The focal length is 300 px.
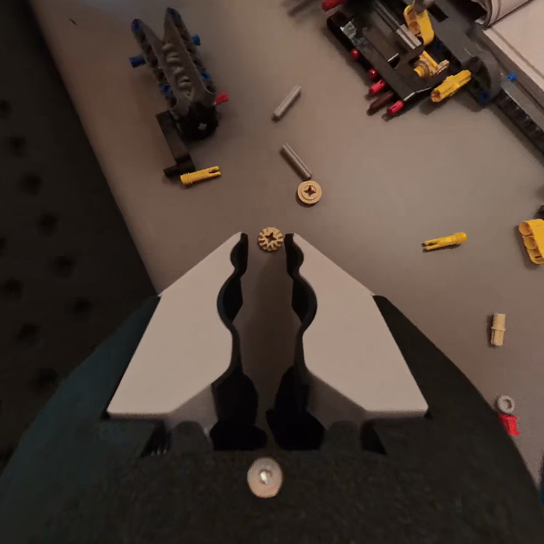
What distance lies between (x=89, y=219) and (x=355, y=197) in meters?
0.134

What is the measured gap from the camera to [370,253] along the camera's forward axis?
0.526ft

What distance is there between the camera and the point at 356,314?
0.287 feet

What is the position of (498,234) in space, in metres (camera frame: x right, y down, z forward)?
(0.122, -0.021, 0.163)

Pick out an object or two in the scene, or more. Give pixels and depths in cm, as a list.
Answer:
- tan gear (270, 239): 16.0 cm
- dark grey beam assembly (179, 79): 15.4 cm
- tan round bush (309, 192): 16.5 cm
- grey worktop (359, 220): 16.3 cm
- yellow pin (200, 176): 16.0 cm

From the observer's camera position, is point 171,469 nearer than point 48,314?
Yes

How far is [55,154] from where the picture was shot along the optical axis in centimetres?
14.4

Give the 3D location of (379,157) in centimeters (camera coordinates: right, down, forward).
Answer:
(6.0, -6.5, 16.9)

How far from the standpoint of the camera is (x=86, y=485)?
52 mm

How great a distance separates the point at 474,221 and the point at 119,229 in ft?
0.609

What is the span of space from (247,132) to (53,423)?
0.514ft

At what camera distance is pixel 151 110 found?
0.170 m

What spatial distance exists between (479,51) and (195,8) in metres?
0.168

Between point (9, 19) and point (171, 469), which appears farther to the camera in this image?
point (9, 19)

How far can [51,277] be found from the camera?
0.133 m

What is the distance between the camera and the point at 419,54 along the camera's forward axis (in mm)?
170

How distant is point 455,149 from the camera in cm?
17.0

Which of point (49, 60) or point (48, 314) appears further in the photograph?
point (49, 60)
